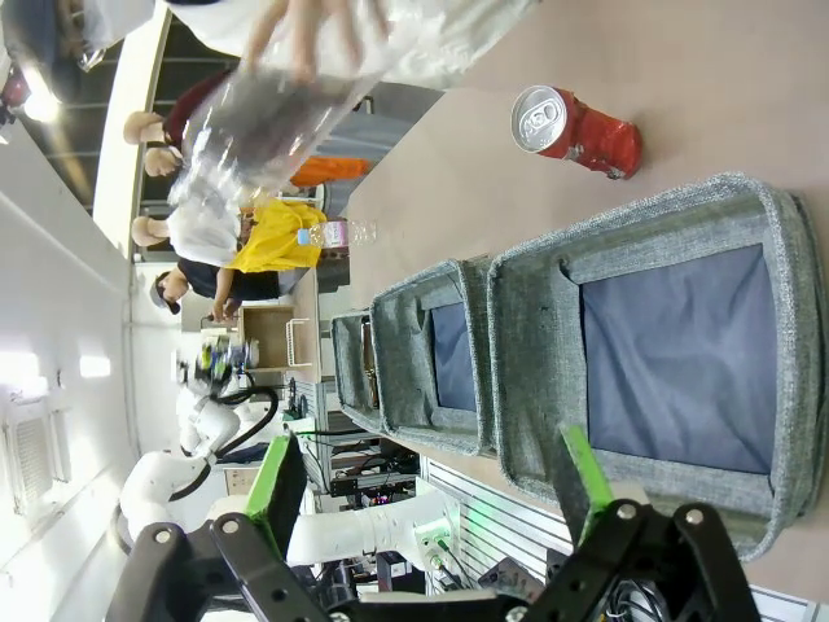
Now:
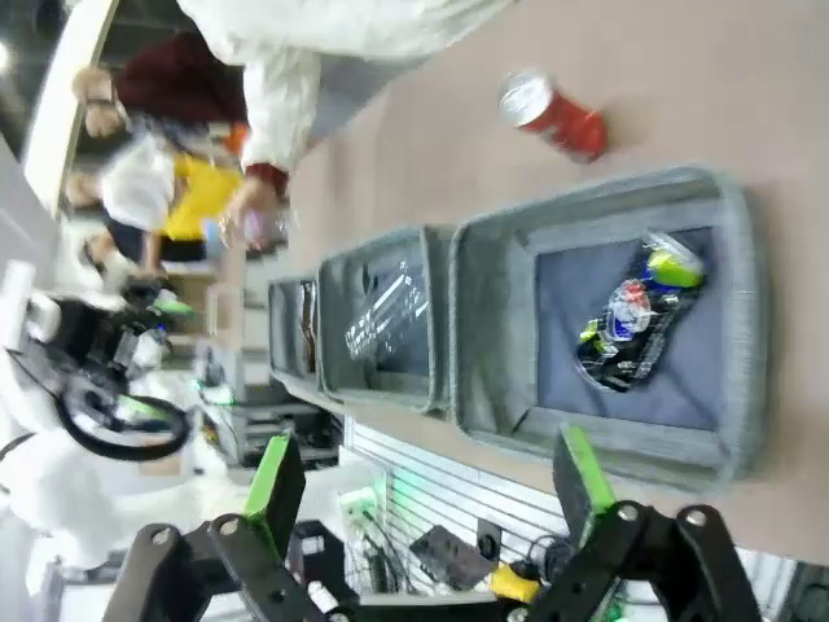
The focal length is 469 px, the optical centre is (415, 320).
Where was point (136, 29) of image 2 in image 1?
[186, 65]
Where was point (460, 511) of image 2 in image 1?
[531, 541]
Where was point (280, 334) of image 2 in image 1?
[346, 371]
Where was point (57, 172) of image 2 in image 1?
[126, 214]
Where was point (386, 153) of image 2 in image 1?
[430, 182]
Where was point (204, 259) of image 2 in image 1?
[277, 291]
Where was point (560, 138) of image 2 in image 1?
[588, 157]
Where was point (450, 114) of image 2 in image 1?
[484, 137]
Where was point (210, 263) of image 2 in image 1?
[284, 294]
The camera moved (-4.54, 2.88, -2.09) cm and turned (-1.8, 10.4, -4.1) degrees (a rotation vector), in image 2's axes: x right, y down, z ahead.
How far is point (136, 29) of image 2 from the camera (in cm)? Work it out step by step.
Same point in image 1: (186, 65)
Lens distortion: too large to triangulate
Depth by eye: about 444.3 cm
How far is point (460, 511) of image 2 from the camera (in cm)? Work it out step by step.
Same point in image 1: (531, 541)
Lens distortion: too large to triangulate
Depth by eye: about 80.5 cm
